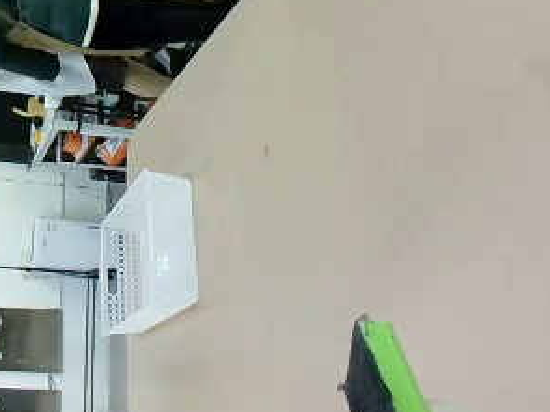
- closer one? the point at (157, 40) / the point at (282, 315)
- the point at (282, 315)
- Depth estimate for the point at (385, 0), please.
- 0.61 m
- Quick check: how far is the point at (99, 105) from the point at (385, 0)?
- 2.92 m
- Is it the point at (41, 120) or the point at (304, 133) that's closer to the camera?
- the point at (304, 133)
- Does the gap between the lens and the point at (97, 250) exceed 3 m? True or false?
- true
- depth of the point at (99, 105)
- 3.34 m
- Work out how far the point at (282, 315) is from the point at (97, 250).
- 3.70 m
